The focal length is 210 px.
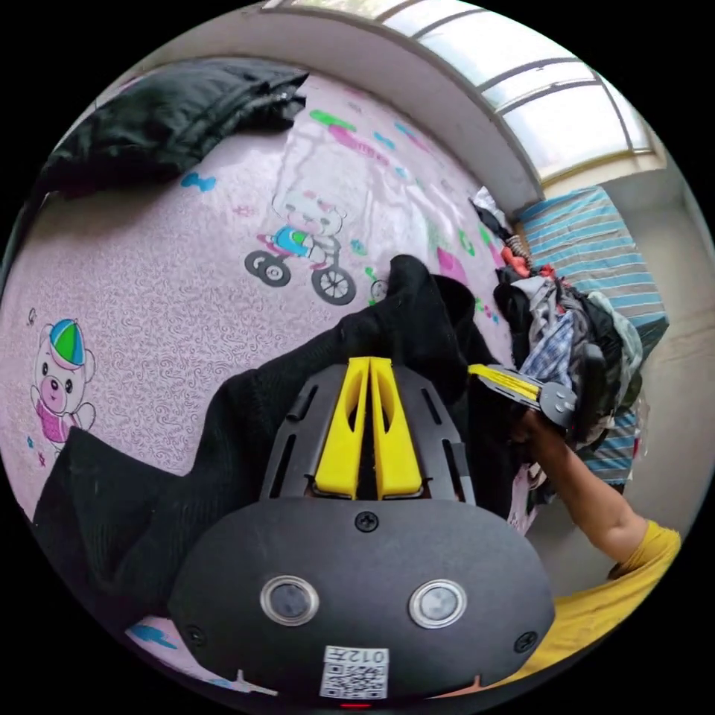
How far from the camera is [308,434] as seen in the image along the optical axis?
0.076 meters

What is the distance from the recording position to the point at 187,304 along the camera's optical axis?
0.128m

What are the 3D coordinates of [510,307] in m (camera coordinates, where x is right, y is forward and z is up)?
(0.439, 0.504, 0.160)

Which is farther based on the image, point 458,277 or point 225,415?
point 458,277

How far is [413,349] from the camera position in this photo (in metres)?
0.199

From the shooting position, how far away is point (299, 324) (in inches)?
7.12

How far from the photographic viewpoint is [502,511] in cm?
28.6

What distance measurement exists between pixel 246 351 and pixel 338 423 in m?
0.113

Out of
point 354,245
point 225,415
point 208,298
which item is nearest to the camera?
point 225,415

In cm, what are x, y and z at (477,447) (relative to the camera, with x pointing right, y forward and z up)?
(17.7, 27.0, -12.8)

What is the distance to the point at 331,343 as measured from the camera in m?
0.148

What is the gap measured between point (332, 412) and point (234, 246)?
17.7cm

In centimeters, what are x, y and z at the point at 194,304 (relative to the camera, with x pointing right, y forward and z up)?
(-13.2, 13.1, 4.5)

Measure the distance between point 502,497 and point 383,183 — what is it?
61.9 centimetres

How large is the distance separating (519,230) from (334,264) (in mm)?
1763

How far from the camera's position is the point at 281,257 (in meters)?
0.179

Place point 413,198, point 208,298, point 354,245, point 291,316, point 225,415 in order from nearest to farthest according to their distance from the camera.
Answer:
point 225,415, point 208,298, point 291,316, point 354,245, point 413,198

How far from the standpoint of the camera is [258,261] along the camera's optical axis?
0.166m

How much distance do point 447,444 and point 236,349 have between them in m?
0.157

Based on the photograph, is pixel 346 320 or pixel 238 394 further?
pixel 346 320

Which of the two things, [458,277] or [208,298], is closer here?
[208,298]

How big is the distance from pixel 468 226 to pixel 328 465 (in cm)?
71.1

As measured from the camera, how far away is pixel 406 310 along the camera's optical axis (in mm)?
177
